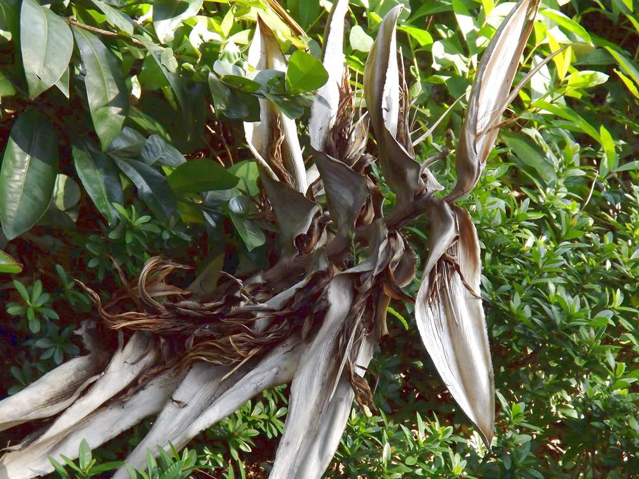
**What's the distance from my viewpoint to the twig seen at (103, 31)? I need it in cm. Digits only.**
111.5

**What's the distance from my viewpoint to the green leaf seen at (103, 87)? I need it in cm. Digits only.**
108.4

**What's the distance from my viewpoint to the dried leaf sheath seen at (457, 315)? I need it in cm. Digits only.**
99.1

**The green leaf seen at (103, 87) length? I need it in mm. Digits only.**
118

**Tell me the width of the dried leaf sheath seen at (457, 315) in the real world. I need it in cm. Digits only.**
6.6

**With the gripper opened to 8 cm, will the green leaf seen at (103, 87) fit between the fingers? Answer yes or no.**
yes

